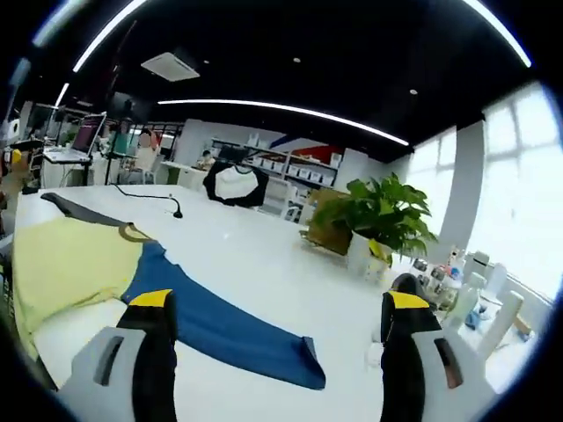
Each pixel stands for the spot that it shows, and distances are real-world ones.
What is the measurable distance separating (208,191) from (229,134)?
16.789 feet

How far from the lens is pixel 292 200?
291.0 cm

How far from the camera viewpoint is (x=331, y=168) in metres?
4.896

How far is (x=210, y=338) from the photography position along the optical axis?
0.617ft

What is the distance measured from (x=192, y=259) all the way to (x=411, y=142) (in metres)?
4.404

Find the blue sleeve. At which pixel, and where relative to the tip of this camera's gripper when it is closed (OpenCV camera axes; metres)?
(233, 330), offset (-0.076, 0.114, 0.091)

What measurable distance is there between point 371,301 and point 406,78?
2649mm

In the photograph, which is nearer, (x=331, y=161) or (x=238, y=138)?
(x=331, y=161)

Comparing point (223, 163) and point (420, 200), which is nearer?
point (420, 200)

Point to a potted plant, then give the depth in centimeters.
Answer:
(378, 221), 50.6 centimeters

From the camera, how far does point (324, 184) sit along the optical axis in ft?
16.147

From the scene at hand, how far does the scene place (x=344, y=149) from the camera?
498.0 cm

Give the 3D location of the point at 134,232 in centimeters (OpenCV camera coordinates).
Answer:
(-36.9, 5.6, 36.6)

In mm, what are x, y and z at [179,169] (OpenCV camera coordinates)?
(-2216, -919, 3629)

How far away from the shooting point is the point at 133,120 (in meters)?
1.454

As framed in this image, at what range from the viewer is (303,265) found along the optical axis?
1.747ft

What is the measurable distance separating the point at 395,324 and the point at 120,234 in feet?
1.684

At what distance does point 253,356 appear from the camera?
0.180 meters

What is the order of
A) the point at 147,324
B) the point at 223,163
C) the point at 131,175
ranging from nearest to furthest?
1. the point at 147,324
2. the point at 223,163
3. the point at 131,175
